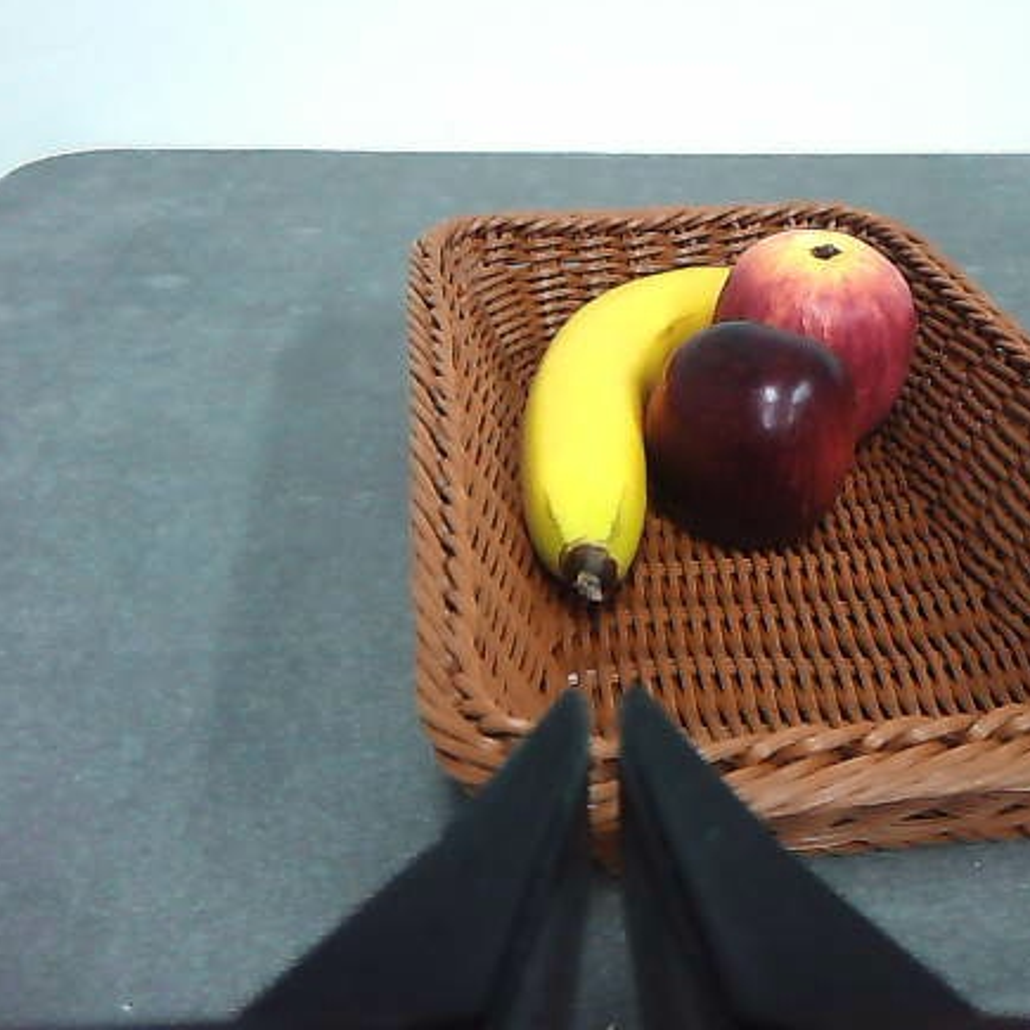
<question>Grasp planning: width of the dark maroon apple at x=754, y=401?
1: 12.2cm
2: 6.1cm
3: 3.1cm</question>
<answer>2</answer>
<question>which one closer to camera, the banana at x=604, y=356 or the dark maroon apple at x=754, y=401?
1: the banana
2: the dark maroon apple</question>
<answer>2</answer>
